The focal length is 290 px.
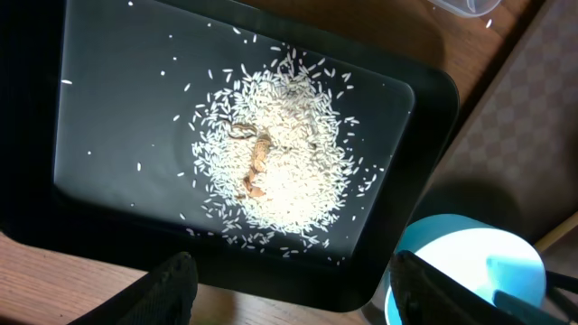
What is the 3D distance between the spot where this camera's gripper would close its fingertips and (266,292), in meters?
0.140

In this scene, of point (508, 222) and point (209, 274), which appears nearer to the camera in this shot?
point (209, 274)

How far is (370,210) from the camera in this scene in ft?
0.792

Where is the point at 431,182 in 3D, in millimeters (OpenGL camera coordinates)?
(113, -16, -236)

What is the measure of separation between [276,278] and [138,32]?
0.676 feet

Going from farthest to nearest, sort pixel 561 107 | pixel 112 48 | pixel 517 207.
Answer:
1. pixel 517 207
2. pixel 561 107
3. pixel 112 48

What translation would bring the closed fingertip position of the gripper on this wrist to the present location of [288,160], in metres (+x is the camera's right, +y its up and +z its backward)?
(-0.001, 0.036, -0.125)

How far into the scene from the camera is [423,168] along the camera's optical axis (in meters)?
0.198

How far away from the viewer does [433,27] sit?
20.4cm

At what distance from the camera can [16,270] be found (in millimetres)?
250

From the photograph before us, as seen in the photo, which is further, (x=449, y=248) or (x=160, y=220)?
(x=160, y=220)

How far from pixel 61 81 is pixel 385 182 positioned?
0.813ft

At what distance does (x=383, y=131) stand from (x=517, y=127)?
10.6 cm

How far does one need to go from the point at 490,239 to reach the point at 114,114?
0.282 metres

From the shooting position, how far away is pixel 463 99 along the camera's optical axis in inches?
8.62

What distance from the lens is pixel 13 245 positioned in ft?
0.796

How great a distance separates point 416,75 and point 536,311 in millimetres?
180

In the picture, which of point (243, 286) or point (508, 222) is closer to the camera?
point (243, 286)

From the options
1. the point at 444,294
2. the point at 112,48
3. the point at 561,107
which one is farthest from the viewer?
the point at 561,107

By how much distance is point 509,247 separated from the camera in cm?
20.6

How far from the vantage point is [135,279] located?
258mm

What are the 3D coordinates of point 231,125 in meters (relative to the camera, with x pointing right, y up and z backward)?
(-0.043, 0.027, -0.214)

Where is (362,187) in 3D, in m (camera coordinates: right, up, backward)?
(0.057, -0.019, -0.235)

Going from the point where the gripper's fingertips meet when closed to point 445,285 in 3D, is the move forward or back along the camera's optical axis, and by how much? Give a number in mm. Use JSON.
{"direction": "back", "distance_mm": 30}

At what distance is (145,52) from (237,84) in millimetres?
65

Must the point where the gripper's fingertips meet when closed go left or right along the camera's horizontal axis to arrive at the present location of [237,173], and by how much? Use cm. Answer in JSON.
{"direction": "left", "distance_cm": 4.0}

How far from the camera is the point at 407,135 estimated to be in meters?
0.221
